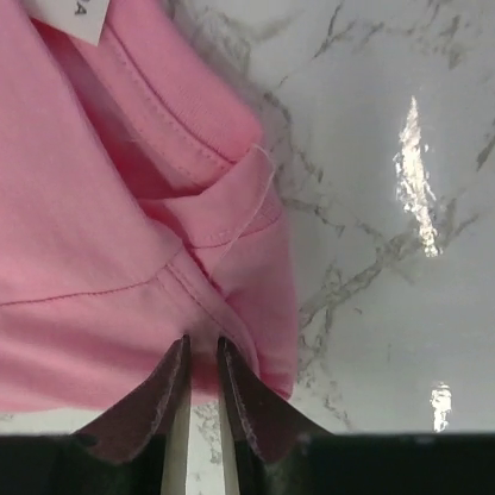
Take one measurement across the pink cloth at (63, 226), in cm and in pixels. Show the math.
Real span ≈ 12.1 cm
Opposite edges: (63, 35), (63, 406)
Span in the image = 406 - 35 = 371 px
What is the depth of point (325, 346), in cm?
14.4
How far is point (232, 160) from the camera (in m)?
0.12
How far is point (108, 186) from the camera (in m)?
0.13
